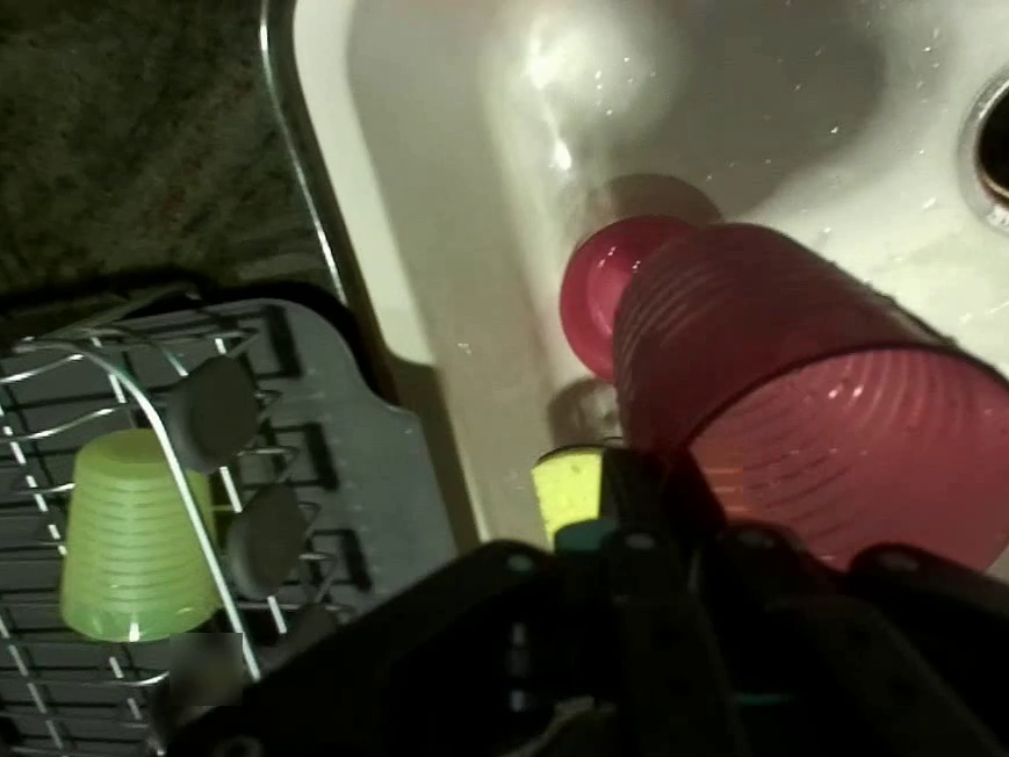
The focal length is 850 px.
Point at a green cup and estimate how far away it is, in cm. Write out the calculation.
Pixel: (139, 596)
Edge pixels: (82, 447), (152, 640)
Size in pixels = √((152 - 82)² + (640 - 447)²) = 205 px
Real size ≈ 9.8 cm
Depth = focal length · real size / size in pixels = 850 · 9.8 / 205 = 40.6 cm
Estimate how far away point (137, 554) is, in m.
0.40
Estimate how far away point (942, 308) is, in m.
0.55
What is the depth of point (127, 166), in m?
0.44
